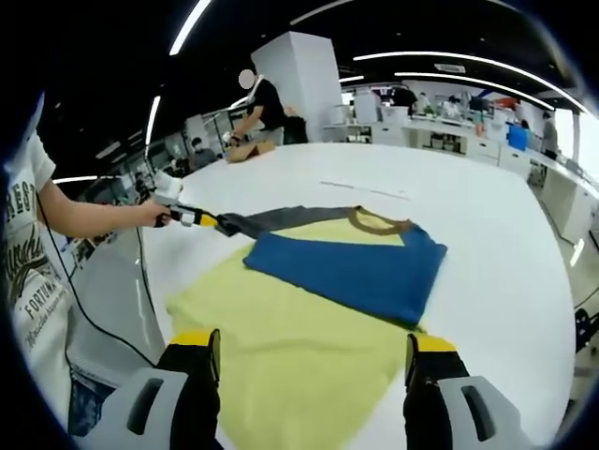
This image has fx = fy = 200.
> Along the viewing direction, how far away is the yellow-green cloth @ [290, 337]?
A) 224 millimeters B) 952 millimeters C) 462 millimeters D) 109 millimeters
A)
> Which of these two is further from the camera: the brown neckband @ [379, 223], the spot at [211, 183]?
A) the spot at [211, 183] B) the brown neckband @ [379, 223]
A)
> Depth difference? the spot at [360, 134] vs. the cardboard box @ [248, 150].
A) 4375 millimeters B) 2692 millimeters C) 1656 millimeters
C)
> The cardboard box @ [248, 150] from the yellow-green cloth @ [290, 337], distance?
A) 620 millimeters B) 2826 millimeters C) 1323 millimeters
C)
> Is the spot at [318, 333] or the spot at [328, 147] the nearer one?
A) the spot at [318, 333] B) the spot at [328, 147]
A)
